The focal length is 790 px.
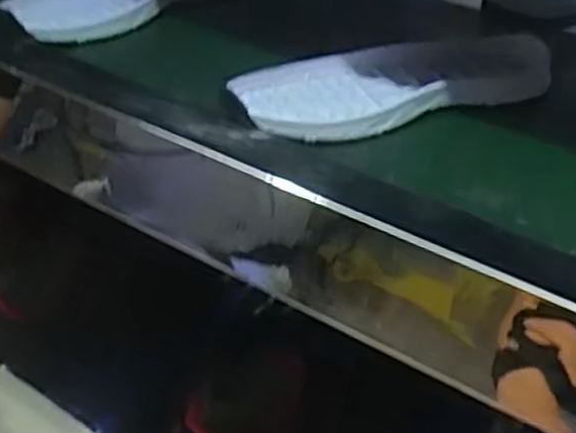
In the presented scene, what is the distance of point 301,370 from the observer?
720mm

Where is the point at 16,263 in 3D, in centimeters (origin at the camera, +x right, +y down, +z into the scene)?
(-27.6, 4.8, 81.8)

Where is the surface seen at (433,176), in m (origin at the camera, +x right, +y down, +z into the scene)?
(0.096, -0.027, 0.514)

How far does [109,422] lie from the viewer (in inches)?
30.82

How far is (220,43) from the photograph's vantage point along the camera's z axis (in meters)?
0.67

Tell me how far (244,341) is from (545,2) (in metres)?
0.45

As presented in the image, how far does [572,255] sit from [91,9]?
1.491ft

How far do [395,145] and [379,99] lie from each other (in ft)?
0.18

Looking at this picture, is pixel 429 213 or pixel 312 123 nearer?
pixel 429 213

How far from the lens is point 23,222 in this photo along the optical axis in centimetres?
80.6

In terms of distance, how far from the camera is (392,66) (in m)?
0.62

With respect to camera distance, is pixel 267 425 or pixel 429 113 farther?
pixel 267 425

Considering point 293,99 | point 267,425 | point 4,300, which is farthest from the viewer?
point 4,300

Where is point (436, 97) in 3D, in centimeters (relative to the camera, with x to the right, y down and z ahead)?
(10.9, -8.7, 56.9)

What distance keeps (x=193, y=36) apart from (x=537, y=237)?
357 mm

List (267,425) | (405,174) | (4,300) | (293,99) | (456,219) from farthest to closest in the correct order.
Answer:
(4,300)
(267,425)
(293,99)
(405,174)
(456,219)

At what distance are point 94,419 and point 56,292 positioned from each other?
13.5 cm

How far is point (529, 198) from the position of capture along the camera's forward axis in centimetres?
50.1

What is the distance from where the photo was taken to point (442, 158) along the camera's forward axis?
0.54m

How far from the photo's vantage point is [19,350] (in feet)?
2.75

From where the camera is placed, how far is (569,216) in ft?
1.59

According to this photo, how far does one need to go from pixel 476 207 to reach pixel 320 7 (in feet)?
1.12

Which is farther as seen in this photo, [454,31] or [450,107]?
[454,31]
